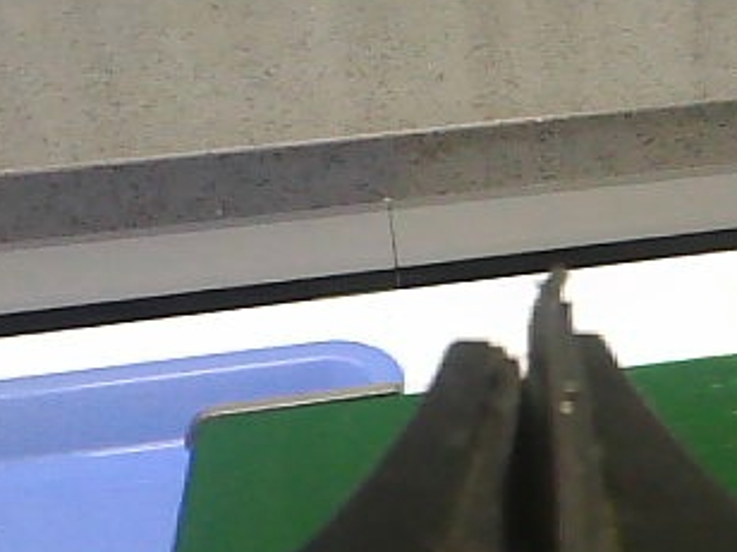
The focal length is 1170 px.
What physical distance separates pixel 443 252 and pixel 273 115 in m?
0.118

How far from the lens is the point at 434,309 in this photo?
63.0 cm

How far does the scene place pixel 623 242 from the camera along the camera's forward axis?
2.110 ft

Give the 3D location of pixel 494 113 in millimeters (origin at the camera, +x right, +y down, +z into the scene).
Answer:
(65, -84, 605)

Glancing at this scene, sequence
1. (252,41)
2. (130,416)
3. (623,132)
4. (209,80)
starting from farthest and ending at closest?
1. (252,41)
2. (209,80)
3. (623,132)
4. (130,416)

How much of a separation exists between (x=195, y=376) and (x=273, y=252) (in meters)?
0.108

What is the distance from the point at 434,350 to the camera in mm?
601

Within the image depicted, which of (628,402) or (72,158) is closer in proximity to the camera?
(628,402)

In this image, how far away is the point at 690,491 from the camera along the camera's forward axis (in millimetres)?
85

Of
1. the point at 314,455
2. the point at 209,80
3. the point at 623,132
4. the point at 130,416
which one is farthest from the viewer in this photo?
the point at 209,80

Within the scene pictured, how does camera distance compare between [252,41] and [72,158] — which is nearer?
[72,158]

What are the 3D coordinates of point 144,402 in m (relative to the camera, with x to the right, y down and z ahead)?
(-0.098, 0.055, 0.555)

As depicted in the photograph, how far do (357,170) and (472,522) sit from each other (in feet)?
1.727

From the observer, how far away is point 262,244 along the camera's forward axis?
63.6 centimetres

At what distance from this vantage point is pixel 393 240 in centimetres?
63.8

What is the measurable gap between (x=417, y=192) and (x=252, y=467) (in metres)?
0.219

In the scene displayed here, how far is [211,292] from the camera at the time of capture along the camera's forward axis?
2.149 feet

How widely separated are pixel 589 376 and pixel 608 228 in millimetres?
546

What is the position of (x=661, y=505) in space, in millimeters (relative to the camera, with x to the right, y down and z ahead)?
(21, 16, 83)

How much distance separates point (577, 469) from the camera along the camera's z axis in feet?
0.296

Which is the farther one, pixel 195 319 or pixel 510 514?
pixel 195 319

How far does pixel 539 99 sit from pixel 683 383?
22.2 centimetres

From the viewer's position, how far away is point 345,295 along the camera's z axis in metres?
0.653
